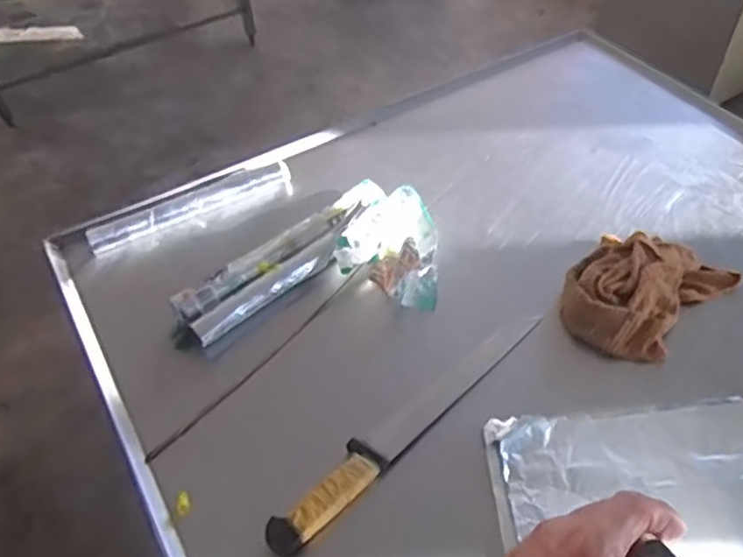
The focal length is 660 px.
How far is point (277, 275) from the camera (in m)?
0.882
